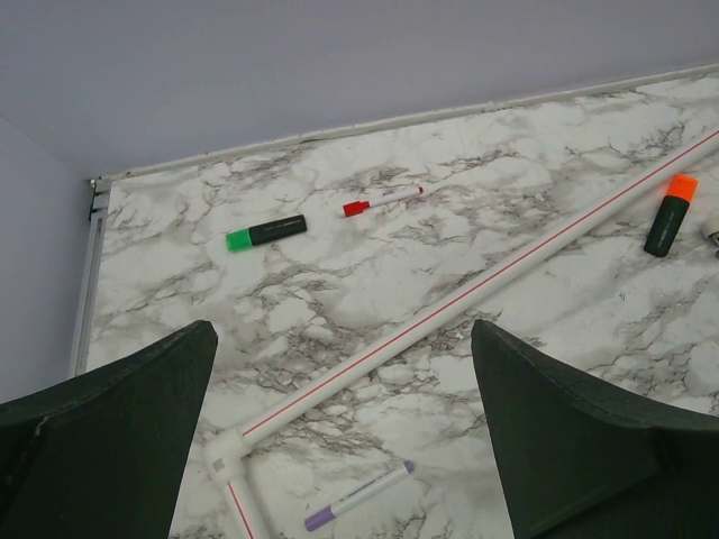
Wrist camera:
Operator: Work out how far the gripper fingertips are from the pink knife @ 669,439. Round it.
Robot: The camera can't see the pink knife from here.
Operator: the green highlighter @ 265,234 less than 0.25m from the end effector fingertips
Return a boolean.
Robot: False
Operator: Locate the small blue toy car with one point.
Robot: I can't tell, because I don't see any small blue toy car.
